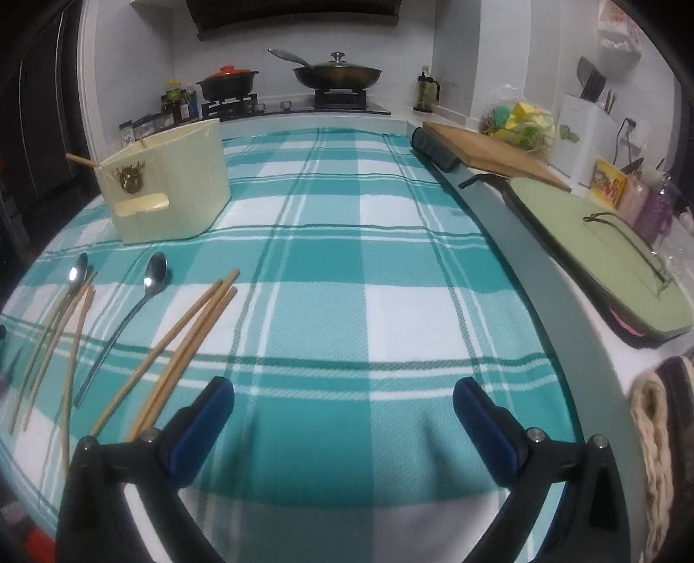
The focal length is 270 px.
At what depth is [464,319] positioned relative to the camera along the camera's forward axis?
7.99 inches

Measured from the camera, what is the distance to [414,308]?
8.33 inches

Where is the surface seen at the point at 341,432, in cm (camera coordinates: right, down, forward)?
(0.0, 7.9, 14.4)

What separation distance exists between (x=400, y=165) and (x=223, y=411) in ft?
1.659

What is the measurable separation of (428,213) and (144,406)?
1.203 feet

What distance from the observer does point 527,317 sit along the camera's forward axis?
0.201 m

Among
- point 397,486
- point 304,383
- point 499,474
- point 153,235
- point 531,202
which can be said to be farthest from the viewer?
point 153,235

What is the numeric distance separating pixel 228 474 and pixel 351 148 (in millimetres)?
602

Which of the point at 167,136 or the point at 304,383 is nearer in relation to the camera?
the point at 304,383

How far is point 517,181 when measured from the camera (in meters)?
0.254

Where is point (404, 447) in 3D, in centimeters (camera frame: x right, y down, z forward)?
(3.6, 8.7, 13.6)

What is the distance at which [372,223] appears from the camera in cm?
29.9

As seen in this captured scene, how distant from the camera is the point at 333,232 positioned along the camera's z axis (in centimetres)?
28.4

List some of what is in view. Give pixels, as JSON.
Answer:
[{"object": "stove", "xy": [304, 102]}]

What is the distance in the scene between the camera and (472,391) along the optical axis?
92mm

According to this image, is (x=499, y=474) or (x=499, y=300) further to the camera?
(x=499, y=300)

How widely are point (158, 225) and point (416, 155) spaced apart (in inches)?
21.12

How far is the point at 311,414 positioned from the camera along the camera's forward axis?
15.1 cm
